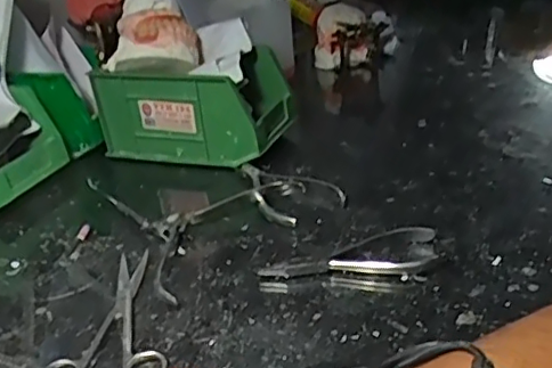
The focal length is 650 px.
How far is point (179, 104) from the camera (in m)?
0.596
